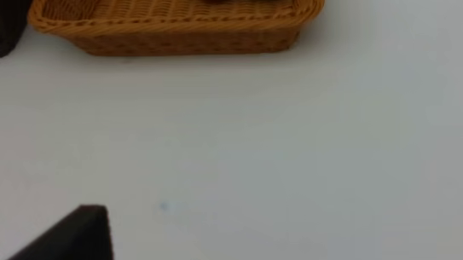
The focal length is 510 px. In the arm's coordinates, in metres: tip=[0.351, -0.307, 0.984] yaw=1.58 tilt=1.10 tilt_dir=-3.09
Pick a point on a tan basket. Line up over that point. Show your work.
Tan basket: pixel (170, 32)
Going straight down, the gripper lands: below the picture
Error right in the picture ≈ -0.112 m
Error up in the picture ≈ 0.290 m
Picture right, in the arm's axes = (cos(yaw), sin(yaw)) = (cos(1.58), sin(1.58)) = (-0.009, 1.000)
Picture up, in the arm's axes = (-sin(yaw), cos(yaw)) = (-1.000, -0.009)
Move = error right × picture right + error up × picture up = -0.112 × (-0.009, 1.000) + 0.290 × (-1.000, -0.009) = (-0.289, -0.115) m
Goal = tip + move = (0.351, -0.307) + (-0.289, -0.115) = (0.062, -0.422) m
Distance to move = √((-0.289)² + (-0.115)²) = 0.311 m
Lined up before the move (within 0.02 m)? 0.311 ≥ 0.02, so no
